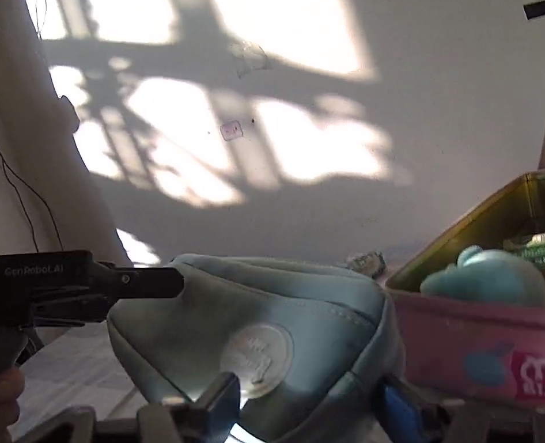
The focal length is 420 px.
Prompt: the spot at (405, 319) further from lens than the spot at (372, 272)
(yes/no)
Response: no

Prompt: how far is the spot at (480, 394) from the spot at (330, 36) in real life
(in cm)
Response: about 43.0 centimetres

Prompt: The spot at (426, 129) or the spot at (480, 394): which one is farther away from the camera?
Response: the spot at (426, 129)

Prompt: The spot at (94, 47) or the spot at (330, 36), which one's closer?
Response: the spot at (330, 36)

